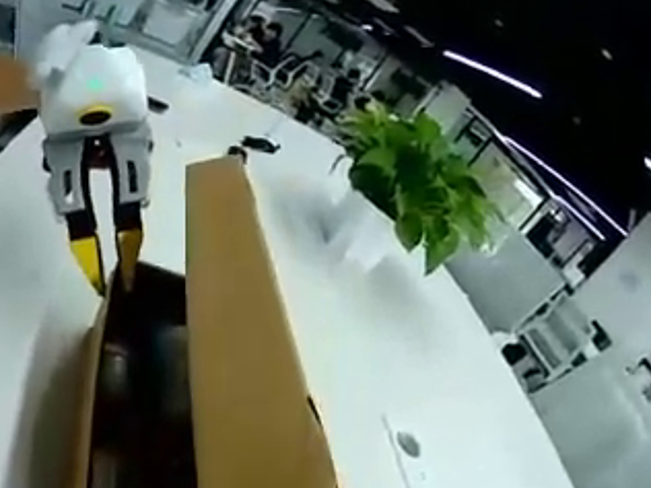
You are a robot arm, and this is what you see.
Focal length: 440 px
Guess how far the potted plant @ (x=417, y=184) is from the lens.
78.8 centimetres
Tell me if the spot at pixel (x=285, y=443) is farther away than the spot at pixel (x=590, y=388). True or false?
false
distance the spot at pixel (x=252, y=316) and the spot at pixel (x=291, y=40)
569.5 centimetres
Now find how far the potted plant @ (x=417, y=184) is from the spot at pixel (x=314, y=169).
62.9 centimetres
